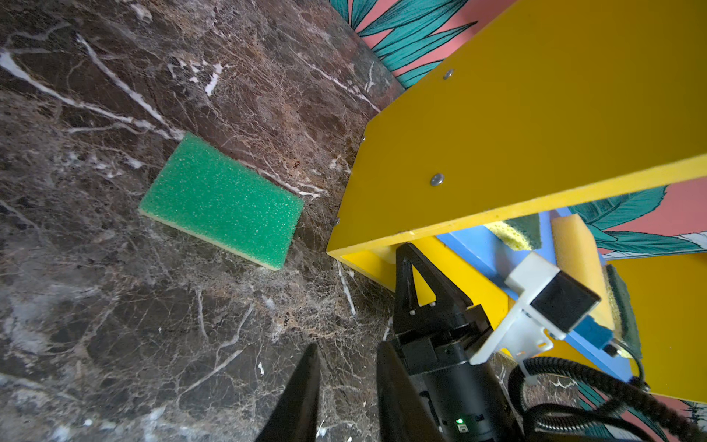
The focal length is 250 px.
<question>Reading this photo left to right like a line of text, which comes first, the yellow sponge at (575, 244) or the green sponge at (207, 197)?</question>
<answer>the green sponge</answer>
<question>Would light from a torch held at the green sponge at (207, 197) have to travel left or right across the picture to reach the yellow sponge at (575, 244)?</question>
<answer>right</answer>
